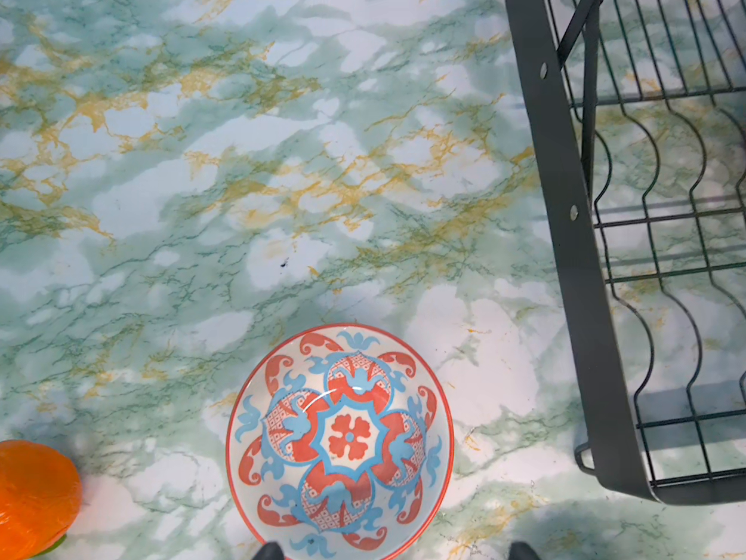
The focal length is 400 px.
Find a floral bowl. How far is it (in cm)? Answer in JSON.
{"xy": [339, 441], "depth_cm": 26.4}
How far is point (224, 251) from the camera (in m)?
0.30
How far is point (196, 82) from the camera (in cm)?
31.8
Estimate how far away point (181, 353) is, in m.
0.28
